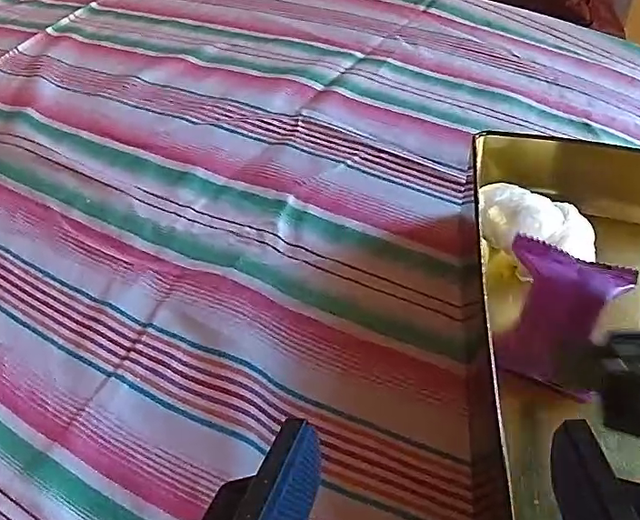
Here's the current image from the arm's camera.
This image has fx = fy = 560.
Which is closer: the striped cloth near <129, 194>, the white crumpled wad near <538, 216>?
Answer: white crumpled wad
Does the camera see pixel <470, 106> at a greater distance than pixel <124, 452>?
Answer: Yes
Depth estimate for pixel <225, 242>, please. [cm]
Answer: 29.2
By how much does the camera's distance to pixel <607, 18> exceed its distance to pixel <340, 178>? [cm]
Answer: 44.0
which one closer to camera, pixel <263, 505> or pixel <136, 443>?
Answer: pixel <263, 505>
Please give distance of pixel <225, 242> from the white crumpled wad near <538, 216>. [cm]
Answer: 15.8
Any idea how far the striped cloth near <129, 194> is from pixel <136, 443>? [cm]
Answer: 15.7
